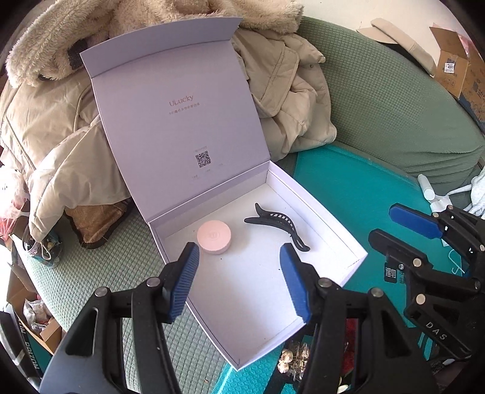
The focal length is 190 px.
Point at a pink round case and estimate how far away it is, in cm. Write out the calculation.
Location: (214, 237)
Edges: (196, 237), (231, 237)
Apparent size = 231 - 196 = 35 px
Real size ~ 5.2 cm
Depth = focal length * real size / apparent size = 190 * 5.2 / 35 = 28.2 cm
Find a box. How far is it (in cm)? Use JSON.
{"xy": [337, 226], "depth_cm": 24.3}
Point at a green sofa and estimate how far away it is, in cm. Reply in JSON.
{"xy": [127, 267], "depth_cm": 25.0}
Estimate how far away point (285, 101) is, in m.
0.35
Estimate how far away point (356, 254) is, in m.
0.22
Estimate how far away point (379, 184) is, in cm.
37.4
